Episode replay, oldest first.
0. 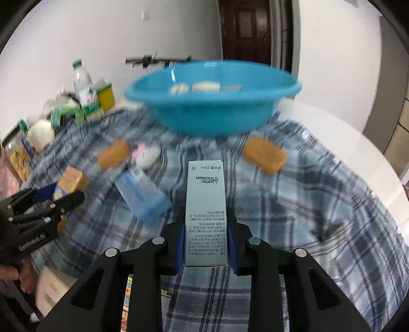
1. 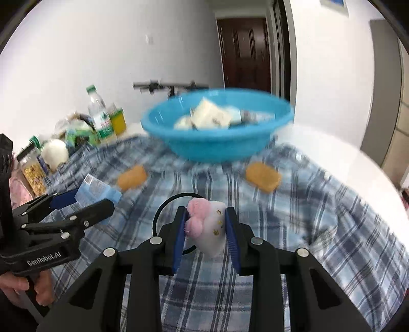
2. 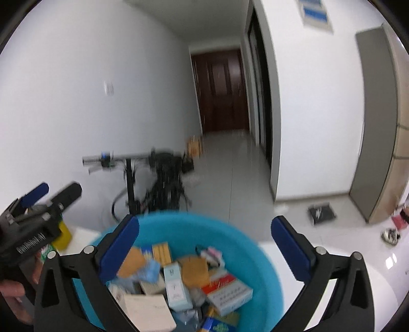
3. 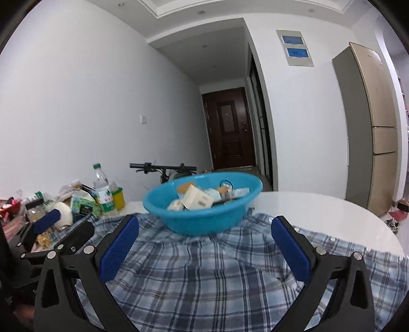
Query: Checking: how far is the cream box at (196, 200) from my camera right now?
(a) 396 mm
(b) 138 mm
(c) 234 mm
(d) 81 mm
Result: (a)
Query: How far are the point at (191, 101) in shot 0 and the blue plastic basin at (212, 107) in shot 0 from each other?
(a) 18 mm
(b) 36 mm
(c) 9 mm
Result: (b)
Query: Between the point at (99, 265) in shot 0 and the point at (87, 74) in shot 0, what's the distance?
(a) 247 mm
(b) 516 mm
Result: (b)
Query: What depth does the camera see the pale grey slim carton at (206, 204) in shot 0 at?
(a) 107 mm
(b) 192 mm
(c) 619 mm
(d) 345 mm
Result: (a)
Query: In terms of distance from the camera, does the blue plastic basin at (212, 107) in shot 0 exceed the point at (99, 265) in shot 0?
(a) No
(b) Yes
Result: (b)
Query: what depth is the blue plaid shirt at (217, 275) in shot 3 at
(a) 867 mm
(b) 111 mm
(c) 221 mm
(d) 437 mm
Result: (c)
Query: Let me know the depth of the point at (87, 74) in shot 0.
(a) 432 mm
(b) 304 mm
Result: (b)
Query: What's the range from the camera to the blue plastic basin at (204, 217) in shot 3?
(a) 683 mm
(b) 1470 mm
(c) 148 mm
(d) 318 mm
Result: (d)
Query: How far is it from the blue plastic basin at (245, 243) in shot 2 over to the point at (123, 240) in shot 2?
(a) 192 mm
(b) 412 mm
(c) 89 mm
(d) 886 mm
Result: (a)
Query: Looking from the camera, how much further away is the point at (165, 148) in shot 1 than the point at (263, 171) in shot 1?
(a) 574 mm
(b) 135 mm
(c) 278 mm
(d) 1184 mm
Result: (b)
